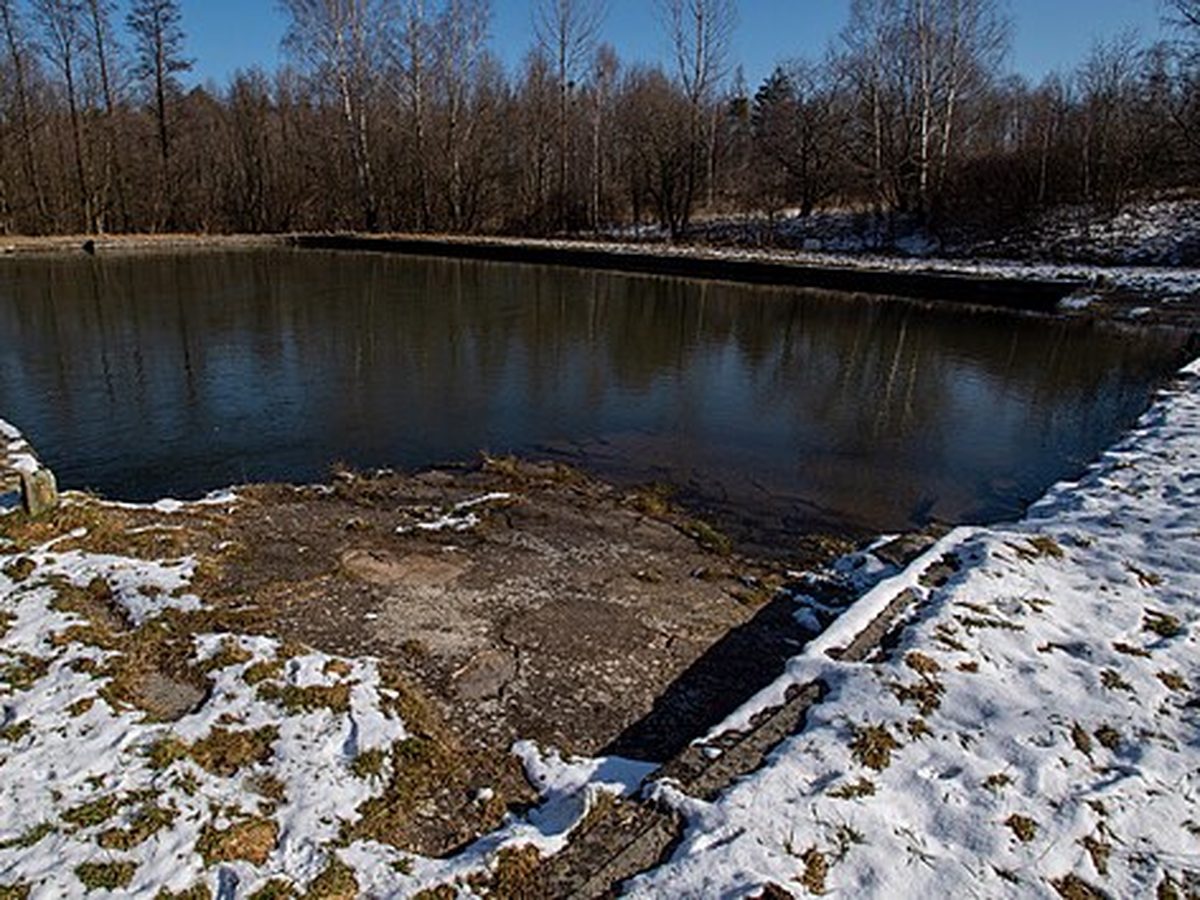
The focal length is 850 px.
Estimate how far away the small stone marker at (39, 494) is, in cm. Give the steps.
Opposite edges: (39, 468), (39, 515)
True size parallel to the image plane ≈ 28.8 cm
Size in pixels = 515 - 468 = 47 px
Depth = focal length · true size / size in pixels = 850 · 28.8 / 47 = 520.9 cm
